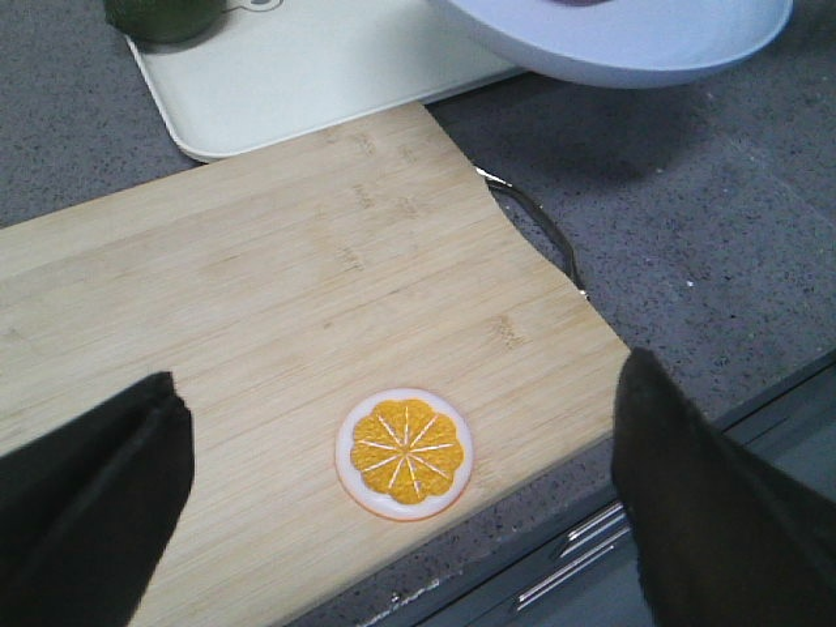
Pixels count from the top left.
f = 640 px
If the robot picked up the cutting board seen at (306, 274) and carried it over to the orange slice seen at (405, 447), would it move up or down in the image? Down
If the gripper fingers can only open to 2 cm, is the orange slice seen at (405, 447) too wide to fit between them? Yes
